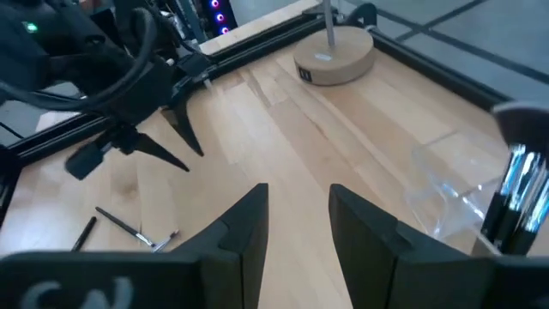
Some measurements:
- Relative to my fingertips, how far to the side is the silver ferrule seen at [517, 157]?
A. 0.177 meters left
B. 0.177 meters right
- B
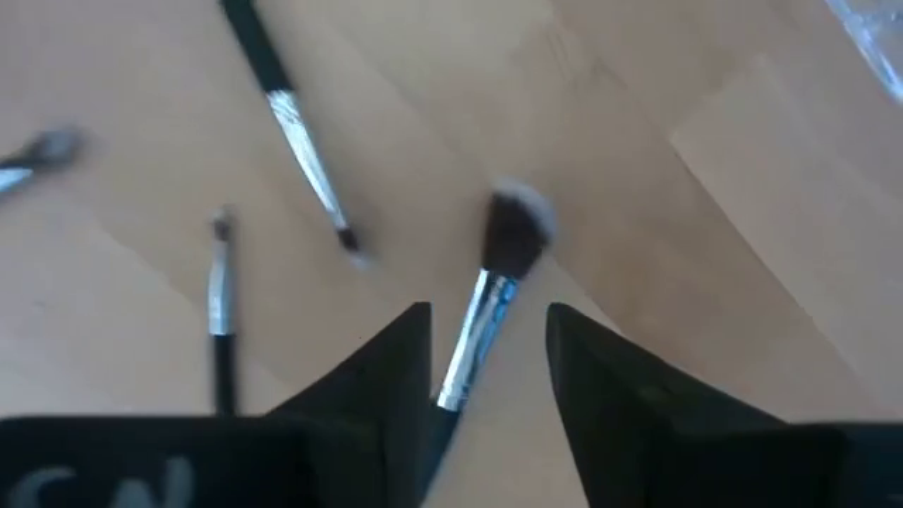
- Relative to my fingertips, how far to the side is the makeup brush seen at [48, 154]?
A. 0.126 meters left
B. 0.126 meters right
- A
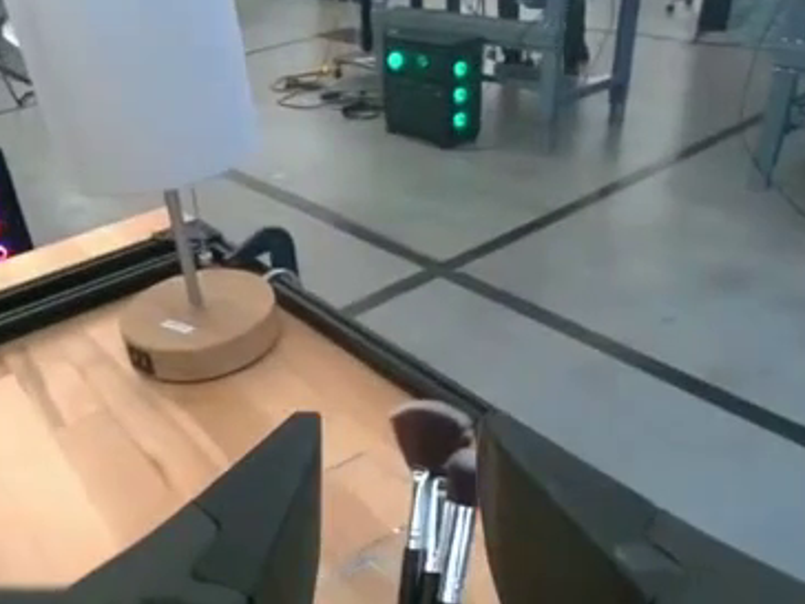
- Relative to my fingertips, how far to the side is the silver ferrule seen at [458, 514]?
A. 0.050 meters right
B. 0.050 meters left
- A
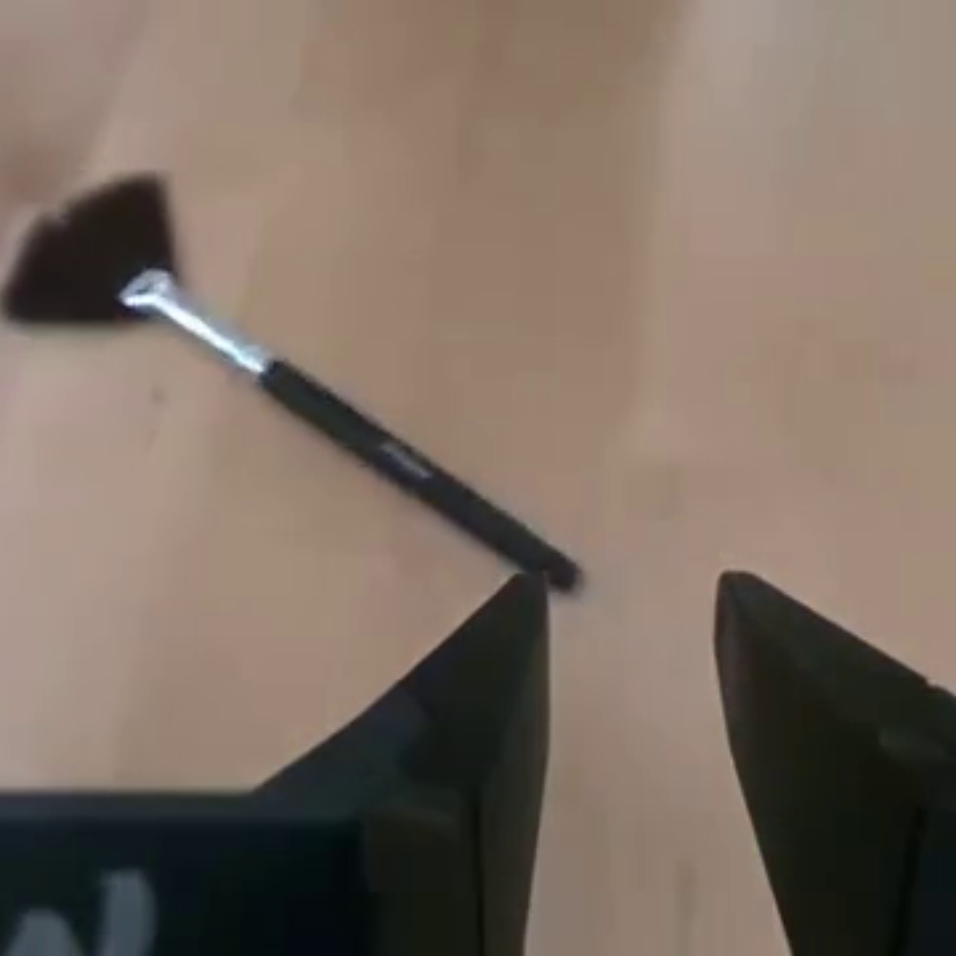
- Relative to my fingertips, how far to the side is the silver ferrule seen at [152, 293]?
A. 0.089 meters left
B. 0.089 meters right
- A
